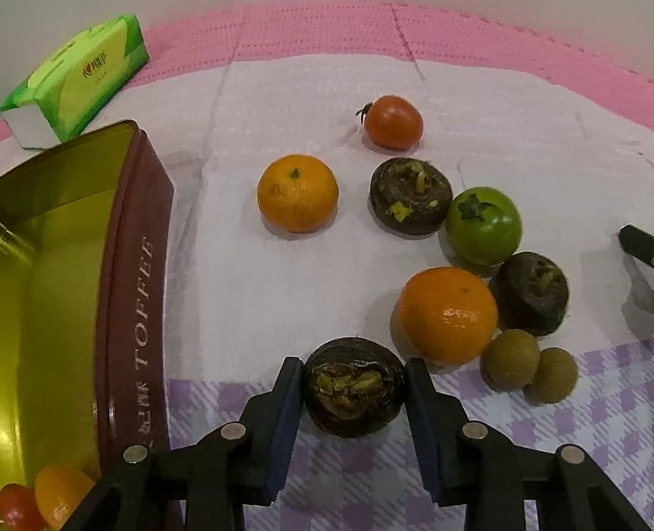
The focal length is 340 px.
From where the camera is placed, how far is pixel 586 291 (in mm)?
148

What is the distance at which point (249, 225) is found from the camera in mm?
168

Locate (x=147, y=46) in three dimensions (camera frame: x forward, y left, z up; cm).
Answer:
(28.8, 21.3, 25.3)

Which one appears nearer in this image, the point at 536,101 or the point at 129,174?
the point at 129,174

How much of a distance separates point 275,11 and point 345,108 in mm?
212

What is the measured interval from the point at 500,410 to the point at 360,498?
2.80 inches

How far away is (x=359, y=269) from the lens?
0.511 ft

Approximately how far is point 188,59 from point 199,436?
31.0 centimetres

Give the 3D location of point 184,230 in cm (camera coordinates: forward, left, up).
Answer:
(16.8, 7.6, 1.9)

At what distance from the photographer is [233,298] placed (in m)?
0.150

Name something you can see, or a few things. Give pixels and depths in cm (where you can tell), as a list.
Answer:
- green tissue pack (78,74)
- green fruit (484,224): 13.2 cm
- dark brown round fruit (354,388): 10.3 cm
- open gold toffee tin (133,293): 12.1 cm
- orange fruit (62,493)
- red tomato (393,122): 17.2 cm

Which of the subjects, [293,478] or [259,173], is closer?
[293,478]

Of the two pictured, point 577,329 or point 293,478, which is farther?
point 577,329

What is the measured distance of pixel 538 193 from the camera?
0.177 m

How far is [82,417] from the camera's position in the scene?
12.2 centimetres

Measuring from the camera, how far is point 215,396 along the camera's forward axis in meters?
0.130

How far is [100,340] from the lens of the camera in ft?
0.305

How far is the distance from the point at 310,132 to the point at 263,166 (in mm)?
39
